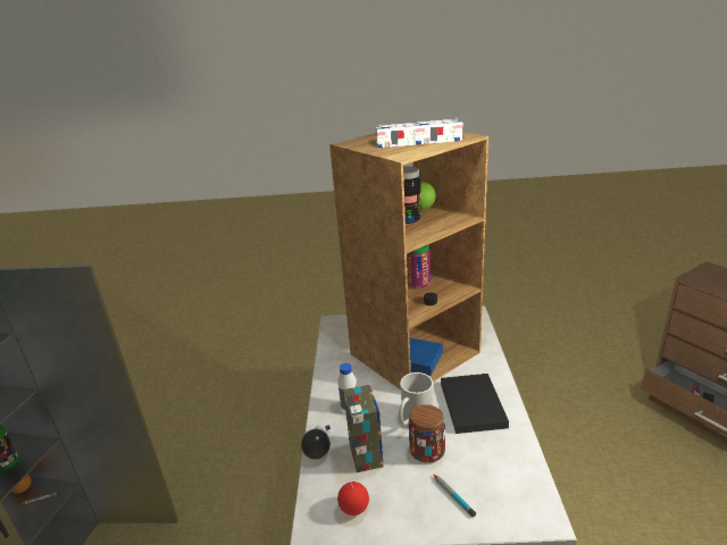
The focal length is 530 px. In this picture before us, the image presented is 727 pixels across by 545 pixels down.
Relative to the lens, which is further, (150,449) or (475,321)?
(150,449)

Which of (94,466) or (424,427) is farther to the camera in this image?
(94,466)

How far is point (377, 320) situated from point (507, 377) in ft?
1.260

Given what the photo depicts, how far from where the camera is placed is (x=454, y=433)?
4.146 ft

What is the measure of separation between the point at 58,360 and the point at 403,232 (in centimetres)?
126.5

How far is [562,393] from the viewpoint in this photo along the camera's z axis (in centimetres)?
257.0

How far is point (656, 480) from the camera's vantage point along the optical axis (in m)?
2.088

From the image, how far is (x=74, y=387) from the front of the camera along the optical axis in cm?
177.6

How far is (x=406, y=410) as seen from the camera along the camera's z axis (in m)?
1.271

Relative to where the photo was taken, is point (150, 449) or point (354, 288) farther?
point (150, 449)

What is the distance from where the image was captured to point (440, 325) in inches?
64.27

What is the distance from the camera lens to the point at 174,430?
252.9 centimetres

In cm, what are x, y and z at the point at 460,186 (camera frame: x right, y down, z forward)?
(24.9, -22.0, 136.9)

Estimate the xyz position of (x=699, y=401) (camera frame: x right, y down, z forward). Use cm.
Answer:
(134.2, 51.5, 213.1)

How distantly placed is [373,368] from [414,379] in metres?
0.213

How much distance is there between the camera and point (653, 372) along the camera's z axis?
7.476 ft

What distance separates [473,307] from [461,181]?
358 mm
